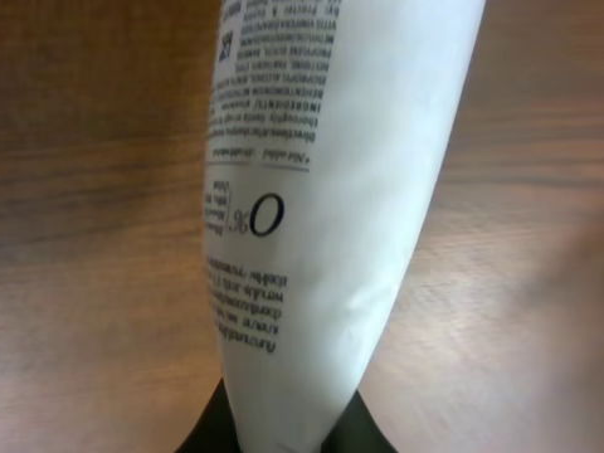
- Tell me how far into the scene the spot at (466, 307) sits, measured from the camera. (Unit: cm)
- About 19.5 cm.
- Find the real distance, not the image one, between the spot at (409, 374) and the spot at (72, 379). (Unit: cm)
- About 15.0 cm.
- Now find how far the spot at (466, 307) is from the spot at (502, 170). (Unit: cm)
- About 6.6 cm.
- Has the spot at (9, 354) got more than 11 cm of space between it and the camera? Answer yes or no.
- Yes.
